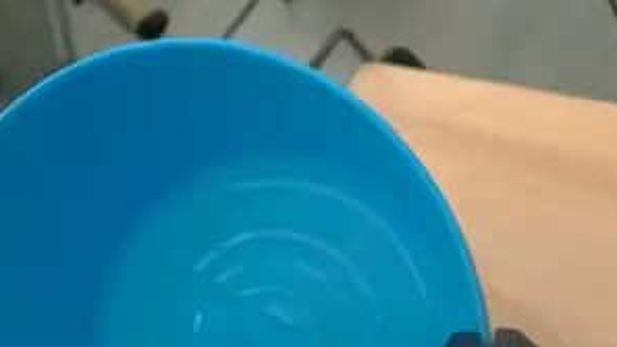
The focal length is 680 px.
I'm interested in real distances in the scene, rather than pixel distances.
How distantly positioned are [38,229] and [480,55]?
1901mm

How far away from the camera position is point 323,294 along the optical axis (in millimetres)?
154

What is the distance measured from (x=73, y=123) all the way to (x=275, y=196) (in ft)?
0.144

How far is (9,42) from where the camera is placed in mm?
1023

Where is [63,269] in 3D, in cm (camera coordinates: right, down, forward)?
(-5.5, 2.2, 16.3)

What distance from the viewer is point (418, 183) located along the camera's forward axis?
0.121m

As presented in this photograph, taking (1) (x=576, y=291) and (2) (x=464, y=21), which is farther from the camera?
(2) (x=464, y=21)

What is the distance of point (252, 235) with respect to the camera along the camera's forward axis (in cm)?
16.1

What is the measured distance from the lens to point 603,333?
0.863 feet

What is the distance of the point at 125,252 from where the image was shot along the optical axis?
0.167 meters

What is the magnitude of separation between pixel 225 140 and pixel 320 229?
0.094 feet

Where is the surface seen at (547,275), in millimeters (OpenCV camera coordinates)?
(110, 47, 296)

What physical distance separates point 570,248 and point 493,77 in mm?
1634

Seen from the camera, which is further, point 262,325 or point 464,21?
point 464,21

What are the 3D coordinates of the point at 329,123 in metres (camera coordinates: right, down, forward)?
(0.005, -0.010, 0.139)

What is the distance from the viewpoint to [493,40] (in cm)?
194.3

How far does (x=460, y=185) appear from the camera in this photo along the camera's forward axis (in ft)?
1.187

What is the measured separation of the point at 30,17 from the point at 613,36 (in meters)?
1.333

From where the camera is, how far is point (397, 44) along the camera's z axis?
7.260 ft

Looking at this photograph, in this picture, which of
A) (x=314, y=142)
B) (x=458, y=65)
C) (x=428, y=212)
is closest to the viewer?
(x=428, y=212)

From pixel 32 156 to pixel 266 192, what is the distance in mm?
48

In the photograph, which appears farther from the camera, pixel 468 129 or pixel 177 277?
pixel 468 129

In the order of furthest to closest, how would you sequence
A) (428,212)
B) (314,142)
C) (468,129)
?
(468,129) → (314,142) → (428,212)
